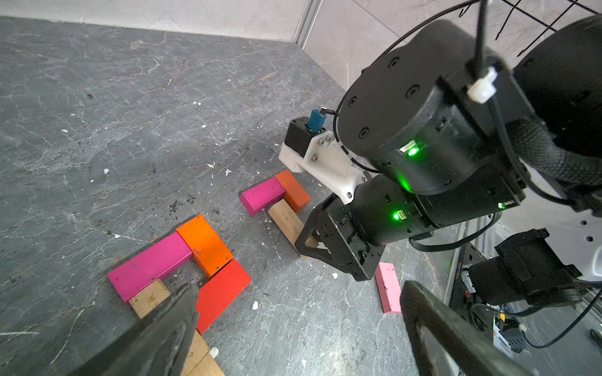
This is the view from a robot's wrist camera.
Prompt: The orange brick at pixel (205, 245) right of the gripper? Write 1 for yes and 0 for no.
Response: 0

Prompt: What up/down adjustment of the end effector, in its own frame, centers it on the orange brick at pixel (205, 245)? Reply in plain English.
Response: It's 67mm down.

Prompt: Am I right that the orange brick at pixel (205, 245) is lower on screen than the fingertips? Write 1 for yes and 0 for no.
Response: 0.

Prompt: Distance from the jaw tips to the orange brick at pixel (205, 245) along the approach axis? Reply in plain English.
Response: 104mm ahead.

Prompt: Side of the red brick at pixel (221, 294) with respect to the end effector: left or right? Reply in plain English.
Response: Going by the photo, left.

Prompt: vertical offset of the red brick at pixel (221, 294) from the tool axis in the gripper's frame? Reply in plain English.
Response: It's 93mm down in the gripper's frame.

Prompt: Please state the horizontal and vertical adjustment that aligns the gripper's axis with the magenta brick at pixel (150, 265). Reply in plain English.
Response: Go 135mm left and 61mm down.

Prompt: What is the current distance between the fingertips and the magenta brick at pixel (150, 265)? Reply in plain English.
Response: The gap is 166mm.

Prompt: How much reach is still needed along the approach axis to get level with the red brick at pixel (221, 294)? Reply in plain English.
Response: About 70mm along the axis.

